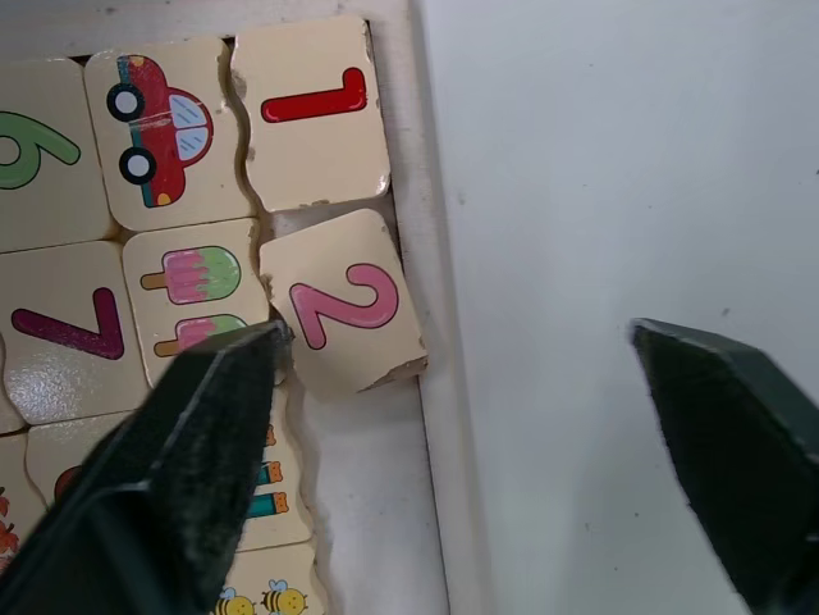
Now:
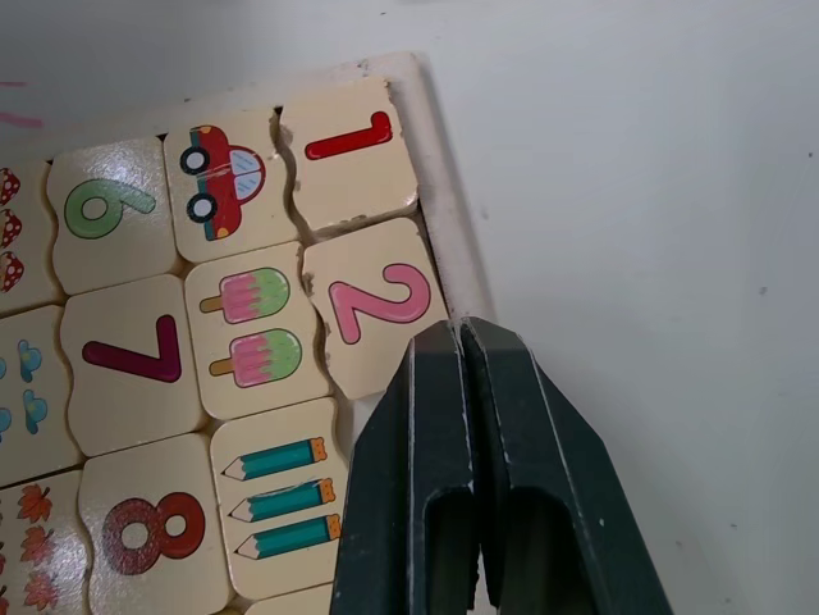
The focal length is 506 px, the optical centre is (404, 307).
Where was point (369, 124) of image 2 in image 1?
[339, 84]
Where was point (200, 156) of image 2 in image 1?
[132, 98]
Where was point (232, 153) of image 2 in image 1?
[172, 98]
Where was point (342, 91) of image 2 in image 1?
[310, 30]
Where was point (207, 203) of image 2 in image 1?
[144, 160]
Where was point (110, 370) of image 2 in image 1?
[46, 342]
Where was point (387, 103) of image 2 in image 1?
[363, 57]
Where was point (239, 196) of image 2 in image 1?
[182, 156]
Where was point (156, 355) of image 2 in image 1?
[95, 330]
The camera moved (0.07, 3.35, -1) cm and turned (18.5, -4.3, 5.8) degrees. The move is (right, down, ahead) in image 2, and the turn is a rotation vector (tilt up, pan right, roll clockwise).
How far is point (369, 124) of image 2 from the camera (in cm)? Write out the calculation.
Same point in image 1: (339, 84)
Lens distortion: small
Without the rotation = (339, 84) rotated by (-18.5, 4.3, -5.8) degrees = (369, 266)
Shift in y = 266 - 124 = 142 px
Pixels from centre = 266 - 307 = -41 px
Depth = (focal length * move down - pixels from centre * move ahead) / shift = (506 * 3.35 - (-41) * (-1)) / 142 = (1695.1 - 41) / 142 = 1654.1 / 142 = 11.6 cm
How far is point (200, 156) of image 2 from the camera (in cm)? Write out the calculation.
Same point in image 1: (132, 98)
Lens distortion: small
Without the rotation = (132, 98) rotated by (-18.5, 4.3, -5.8) degrees = (185, 299)
Shift in y = 299 - 156 = 143 px
Pixels from centre = 299 - 307 = -8 px
Depth = (focal length * move down - pixels from centre * move ahead) / shift = (506 * 3.35 - (-8) * (-1)) / 143 = (1695.1 - 8) / 143 = 1687.1 / 143 = 11.8 cm
